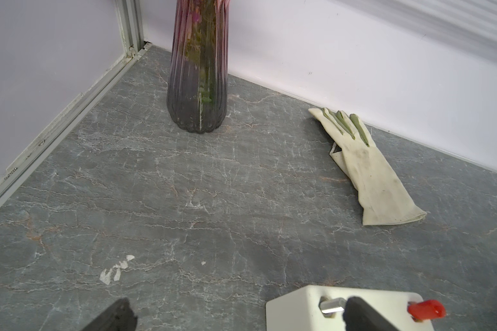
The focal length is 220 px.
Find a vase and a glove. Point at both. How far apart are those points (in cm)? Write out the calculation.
Vase: pixel (198, 72), depth: about 31.0 cm
Glove: pixel (385, 200), depth: about 38.3 cm
Difference across the image: about 36.2 cm
Depth difference = 38.3 - 31.0 = 7.3 cm
Total distance = sqrt(difference across the image^2 + depth difference^2) = sqrt(36.2^2 + 7.3^2) = 36.9 cm
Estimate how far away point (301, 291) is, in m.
0.176
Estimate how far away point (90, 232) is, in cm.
26.3
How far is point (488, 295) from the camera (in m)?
0.335
